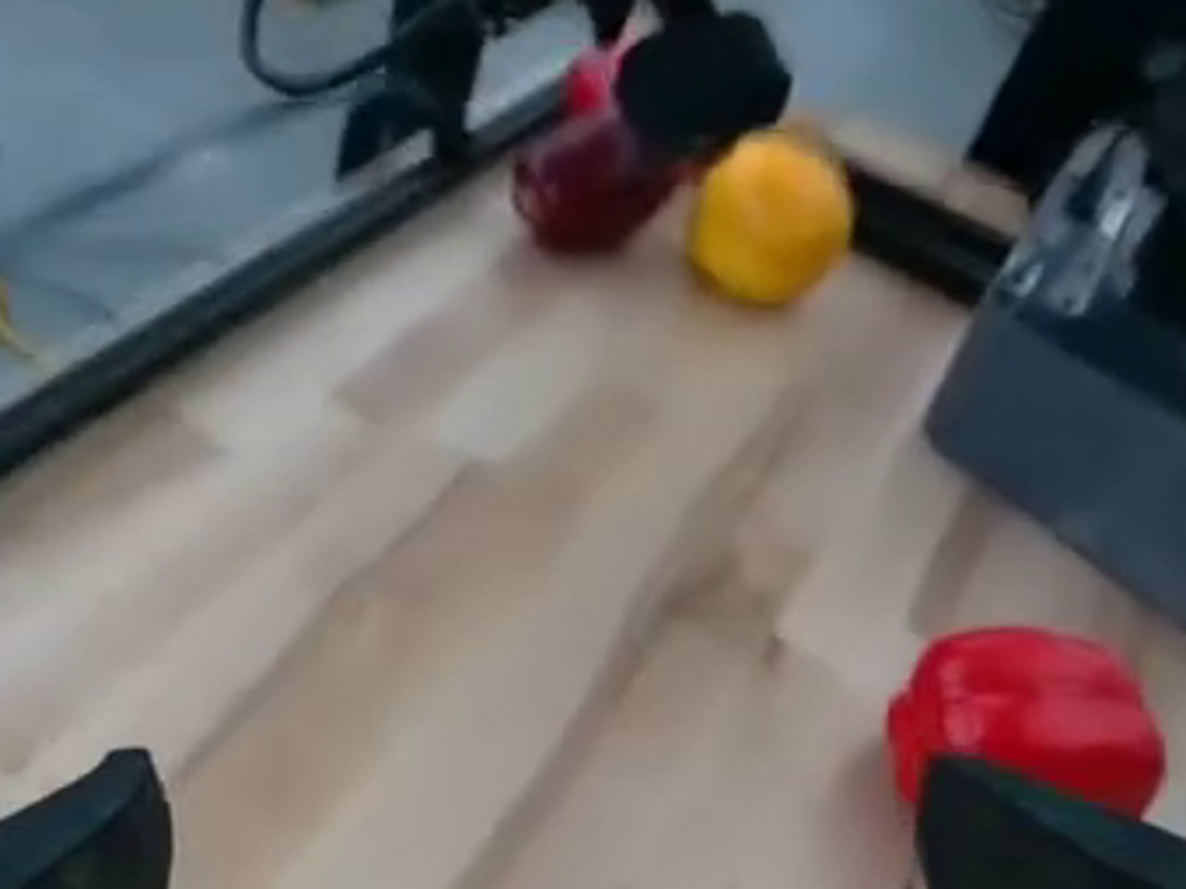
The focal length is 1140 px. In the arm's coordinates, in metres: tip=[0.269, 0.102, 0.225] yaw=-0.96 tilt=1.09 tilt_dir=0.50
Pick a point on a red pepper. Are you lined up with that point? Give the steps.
Red pepper: at (1030, 719)
Spot straight below the gripper: below the picture
Error right in the picture ≈ 0.218 m
Error up in the picture ≈ 0.161 m
Picture right, in the arm's axes = (cos(yaw), sin(yaw)) = (cos(-0.96), sin(-0.96)) = (0.574, -0.819)
Picture up, in the arm's axes = (-sin(yaw), cos(yaw)) = (0.819, 0.574)
Move = error right × picture right + error up × picture up = 0.218 × (0.574, -0.819) + 0.161 × (0.819, 0.574) = (0.257, -0.086) m
New position = tip + move = (0.269, 0.102) + (0.257, -0.086) = (0.526, 0.016) m
Length of the move = √(0.257² + (-0.086)²) = 0.271 m
Lined up (within 0.02 m)? 0.271 ≥ 0.02, so no
